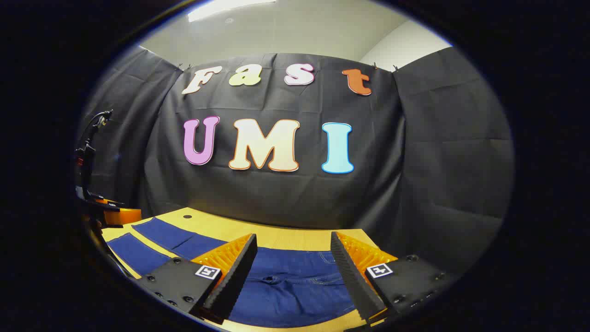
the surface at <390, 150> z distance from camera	75.4 cm
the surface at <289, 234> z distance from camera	62.2 cm
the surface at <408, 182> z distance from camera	68.1 cm
